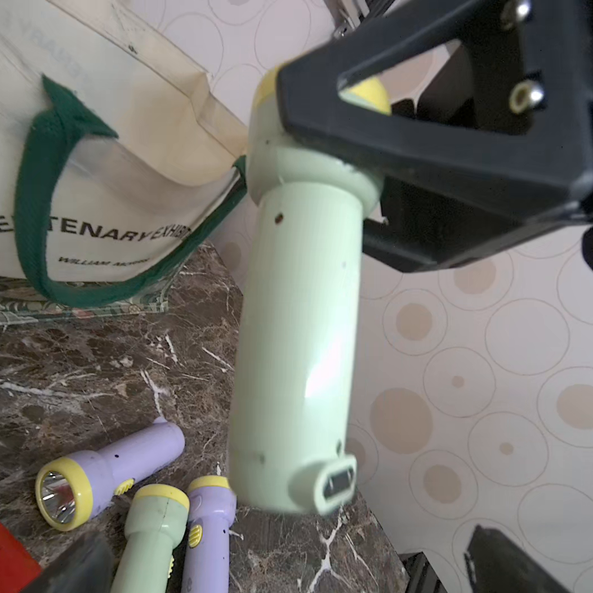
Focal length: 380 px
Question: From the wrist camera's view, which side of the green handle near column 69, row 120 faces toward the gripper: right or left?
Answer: right

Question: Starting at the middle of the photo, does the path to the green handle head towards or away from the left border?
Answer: towards

